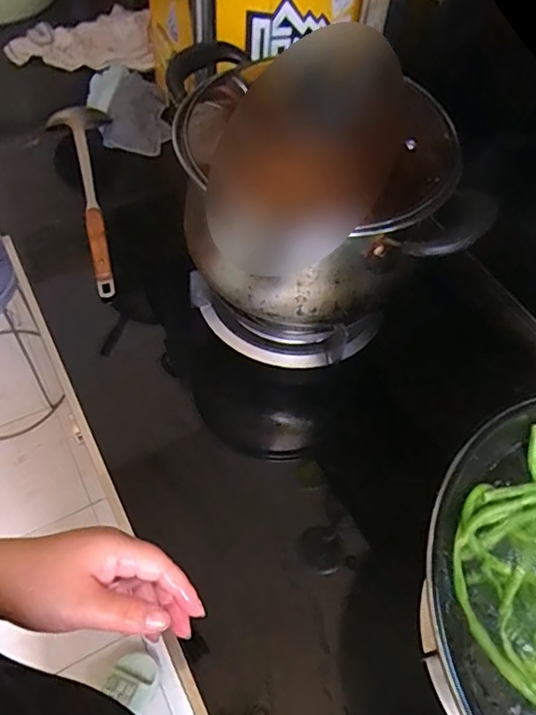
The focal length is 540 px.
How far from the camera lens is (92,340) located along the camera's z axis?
1963 mm

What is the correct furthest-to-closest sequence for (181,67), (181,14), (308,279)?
(181,14)
(181,67)
(308,279)

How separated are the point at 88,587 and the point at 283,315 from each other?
285mm

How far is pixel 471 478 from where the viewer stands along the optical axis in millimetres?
413

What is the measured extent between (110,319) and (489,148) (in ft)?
4.708

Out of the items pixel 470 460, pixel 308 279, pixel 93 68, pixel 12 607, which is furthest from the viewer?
pixel 93 68

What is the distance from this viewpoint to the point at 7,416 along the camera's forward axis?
1.421m

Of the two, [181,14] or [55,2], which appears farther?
[55,2]

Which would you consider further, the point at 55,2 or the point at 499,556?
the point at 55,2

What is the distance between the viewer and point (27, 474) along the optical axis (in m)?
1.362

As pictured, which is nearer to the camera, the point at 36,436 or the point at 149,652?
the point at 149,652

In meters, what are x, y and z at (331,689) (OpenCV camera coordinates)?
(0.049, 0.255, 0.418)

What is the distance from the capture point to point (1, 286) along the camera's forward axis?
42.61 inches

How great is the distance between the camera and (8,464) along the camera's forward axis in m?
1.367

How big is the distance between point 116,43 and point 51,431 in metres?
0.927

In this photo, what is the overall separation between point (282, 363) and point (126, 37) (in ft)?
2.216

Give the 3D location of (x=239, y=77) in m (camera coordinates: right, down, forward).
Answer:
(-0.030, -0.295, 0.574)

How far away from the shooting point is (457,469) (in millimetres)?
383

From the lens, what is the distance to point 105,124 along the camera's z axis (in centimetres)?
81.7

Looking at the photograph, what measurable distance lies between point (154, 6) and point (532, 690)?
0.928m

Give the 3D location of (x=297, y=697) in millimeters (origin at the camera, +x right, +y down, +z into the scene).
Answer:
(23, 261, 417)

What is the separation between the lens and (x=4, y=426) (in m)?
1.411

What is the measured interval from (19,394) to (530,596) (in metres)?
1.354
